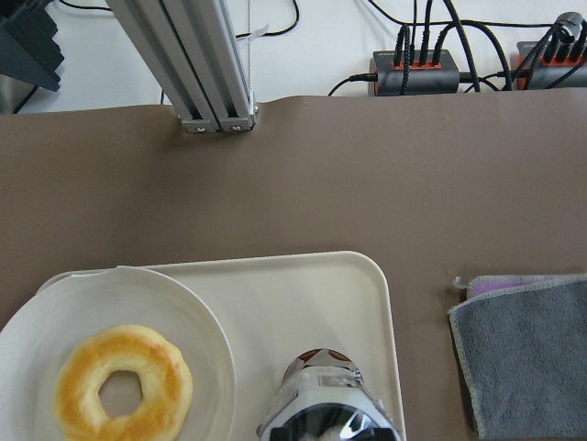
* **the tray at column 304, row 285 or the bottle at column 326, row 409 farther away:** tray
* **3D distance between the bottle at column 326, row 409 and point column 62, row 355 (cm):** 26.7
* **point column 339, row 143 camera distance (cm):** 39.9
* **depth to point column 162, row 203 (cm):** 39.2
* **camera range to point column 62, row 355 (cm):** 35.3
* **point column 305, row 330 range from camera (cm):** 36.1
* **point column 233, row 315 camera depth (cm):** 36.5
